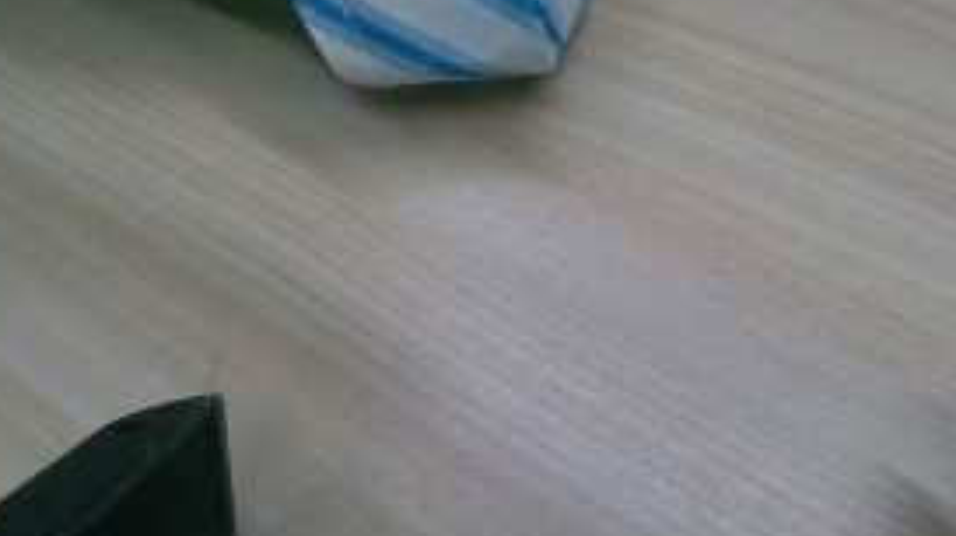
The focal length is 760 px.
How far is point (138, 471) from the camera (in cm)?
6.3
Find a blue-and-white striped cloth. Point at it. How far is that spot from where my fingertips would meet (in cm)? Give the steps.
Where the fingertips would meet: at (584, 408), depth ≈ 11.2 cm
Blue-and-white striped cloth: at (425, 12), depth ≈ 11.6 cm
Ahead = object depth - fingertip depth = 11.6 - 11.2 = 0.4 cm
Right of the fingertips ≈ -2.4 cm
Down from the fingertips ≈ -6.0 cm
Straight-line distance = sqrt(ahead^2 + right^2 + down^2) = sqrt(0.4^2 + (-2.4)^2 + (-6.0)^2) = 6.5 cm
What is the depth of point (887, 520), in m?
0.099
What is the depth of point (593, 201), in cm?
12.3
